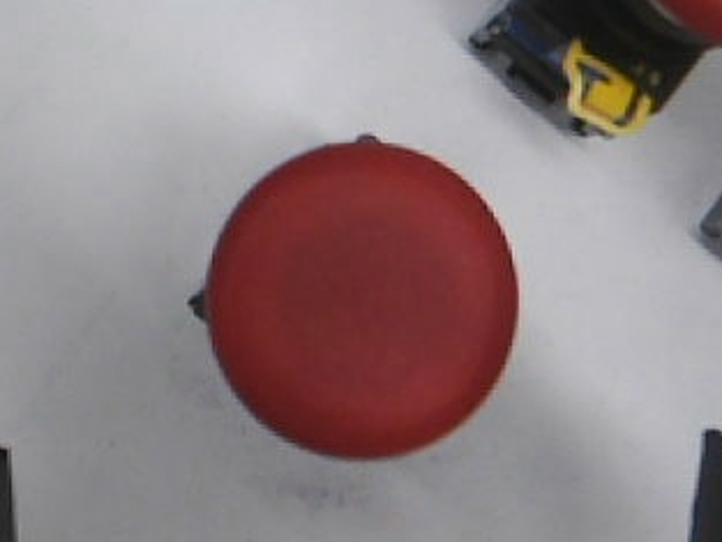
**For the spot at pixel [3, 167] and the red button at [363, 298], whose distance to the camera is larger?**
The spot at pixel [3, 167] is the farther one.

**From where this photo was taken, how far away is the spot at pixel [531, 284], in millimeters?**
Maybe 214 millimeters.

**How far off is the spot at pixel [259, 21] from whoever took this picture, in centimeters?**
Looks like 20.6 centimeters.

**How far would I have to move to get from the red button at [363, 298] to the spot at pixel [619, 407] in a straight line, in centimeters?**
Roughly 9.8 centimeters in a straight line.

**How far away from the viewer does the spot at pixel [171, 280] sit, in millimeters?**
The camera is 206 millimeters from the spot at pixel [171, 280].

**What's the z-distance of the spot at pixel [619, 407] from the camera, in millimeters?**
217 millimeters, roughly.

